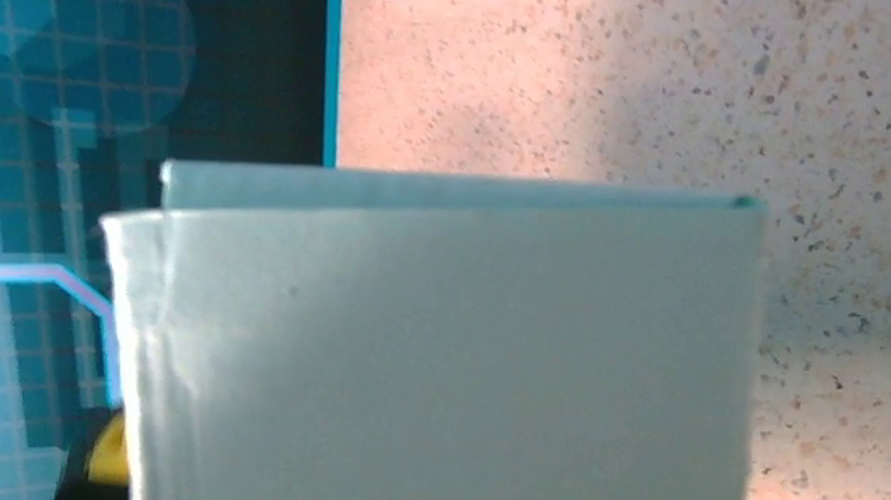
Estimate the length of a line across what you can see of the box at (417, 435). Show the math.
Real size ≈ 5.0 cm
Endpoints: (128, 435), (747, 435)
Size in the image = 747 - 128 = 619 px
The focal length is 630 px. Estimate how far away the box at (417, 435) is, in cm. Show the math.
Distance = focal length * real size / size in the image = 630 * 5.0 / 619 = 5.1 cm
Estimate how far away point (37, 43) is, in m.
0.544
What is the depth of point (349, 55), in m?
0.523
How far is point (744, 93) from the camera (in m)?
0.169
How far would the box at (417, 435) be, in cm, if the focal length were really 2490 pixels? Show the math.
Distance = focal length * real size / size in the image = 2490 * 5.0 / 619 = 20.1 cm
